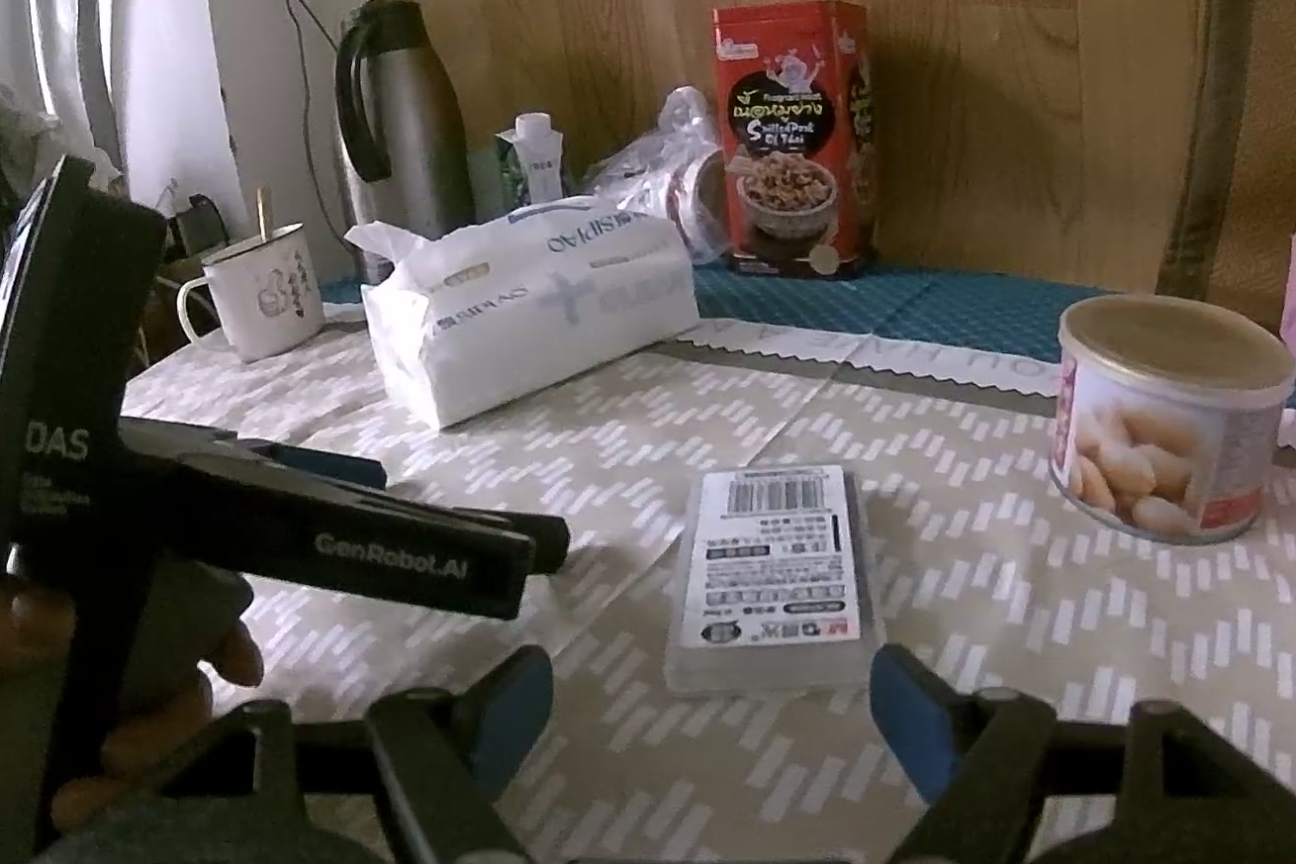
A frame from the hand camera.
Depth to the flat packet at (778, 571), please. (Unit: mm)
About 188 mm from the camera.
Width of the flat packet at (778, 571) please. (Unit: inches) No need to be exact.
About 2 in, judging by the image.
